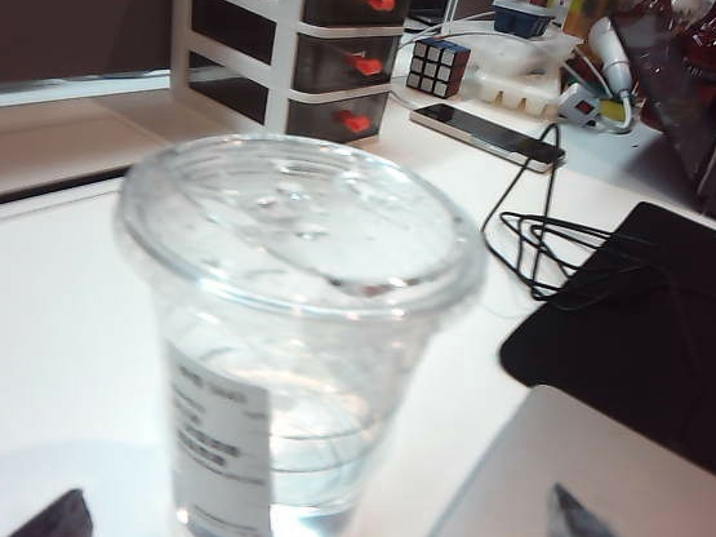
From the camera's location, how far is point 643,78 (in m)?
0.578

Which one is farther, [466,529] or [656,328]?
[656,328]

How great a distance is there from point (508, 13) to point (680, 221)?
40.8cm

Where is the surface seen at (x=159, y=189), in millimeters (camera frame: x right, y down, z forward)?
(-46, -18, 138)

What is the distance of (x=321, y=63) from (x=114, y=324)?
28.0 cm

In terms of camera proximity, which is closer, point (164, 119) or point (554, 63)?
point (164, 119)

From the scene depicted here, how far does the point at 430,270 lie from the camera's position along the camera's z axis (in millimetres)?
143

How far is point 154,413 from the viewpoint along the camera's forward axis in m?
0.241

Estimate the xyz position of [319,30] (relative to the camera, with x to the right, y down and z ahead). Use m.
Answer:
(-0.029, -0.179, 0.445)

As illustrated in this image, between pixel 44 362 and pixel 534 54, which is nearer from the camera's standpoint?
pixel 44 362

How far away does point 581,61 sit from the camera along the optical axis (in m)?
0.942

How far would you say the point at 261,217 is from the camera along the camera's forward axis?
139mm

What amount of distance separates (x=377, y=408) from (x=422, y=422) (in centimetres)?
11.7

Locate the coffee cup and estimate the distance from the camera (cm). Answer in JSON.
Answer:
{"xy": [287, 353], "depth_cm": 12.6}

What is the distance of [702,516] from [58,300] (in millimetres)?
296

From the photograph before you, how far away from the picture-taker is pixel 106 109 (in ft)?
1.634

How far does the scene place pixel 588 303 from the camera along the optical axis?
373 millimetres

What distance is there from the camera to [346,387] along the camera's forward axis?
0.140 metres
